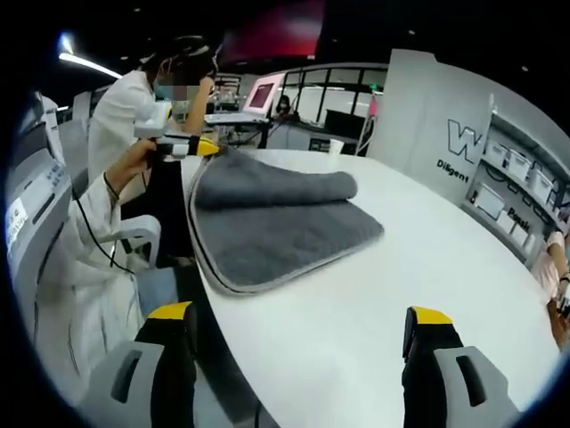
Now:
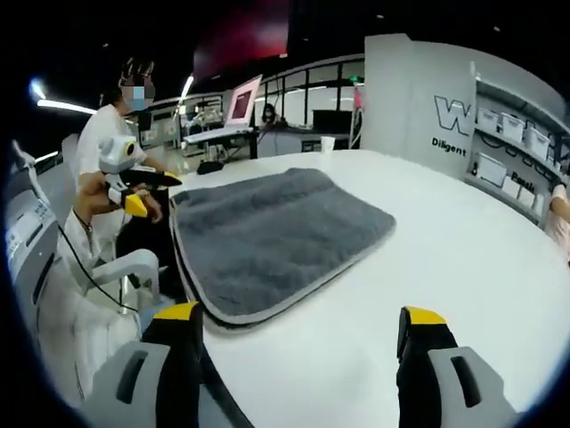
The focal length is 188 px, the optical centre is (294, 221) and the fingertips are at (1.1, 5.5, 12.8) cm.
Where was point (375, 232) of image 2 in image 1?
[363, 234]
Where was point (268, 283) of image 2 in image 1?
[269, 260]
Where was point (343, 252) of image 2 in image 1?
[334, 245]
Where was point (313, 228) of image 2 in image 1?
[311, 220]
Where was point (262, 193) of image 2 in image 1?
[272, 182]
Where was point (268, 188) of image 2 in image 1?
[276, 178]
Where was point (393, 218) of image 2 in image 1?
[381, 227]
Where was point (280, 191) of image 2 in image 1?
[287, 183]
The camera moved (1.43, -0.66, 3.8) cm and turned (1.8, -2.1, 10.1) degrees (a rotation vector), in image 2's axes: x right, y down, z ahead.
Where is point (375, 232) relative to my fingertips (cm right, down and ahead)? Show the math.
In image 1: (363, 234)
Lens distortion: small
With the camera's turn undone = (363, 234) rotated by (-1.8, 2.1, -10.1) degrees = (373, 227)
Shift in y = 227 − 232 = -5 px, too small to triangulate
Estimated depth ≈ 27.4 cm
Right of the camera ≈ 12.6 cm
Down from the camera ≈ 1.8 cm
From the fingertips = (right, down, depth) − fingertips = (12.6, 1.8, 27.4) − (1.1, 5.5, 12.8) = (11.5, -3.7, 14.6) cm
If I closed now, would that point be between the fingertips? no
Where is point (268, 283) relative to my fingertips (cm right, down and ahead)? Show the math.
In image 1: (269, 260)
Lens distortion: small
With the camera's turn undone = (269, 260) rotated by (-1.8, 2.1, -10.1) degrees = (284, 269)
Shift in x = 284 − 268 = 16 px
Pixels from centre = 284 − 294 = -10 px
Depth = (focal length × move right − pixels from centre × move ahead) ÷ shift = (188 × 1.43 − (-10) × 3.8) ÷ 16 = (268.84 − (-38)) ÷ 16 = 306.84 ÷ 16 = 19.2 cm
Right of the camera ≈ -2.8 cm
Down from the camera ≈ 6.7 cm
From the fingertips = (right, down, depth) − fingertips = (-2.8, 6.7, 19.2) − (1.1, 5.5, 12.8) = (-3.9, 1.2, 6.4) cm
If I closed now, would that point be between the fingertips? no
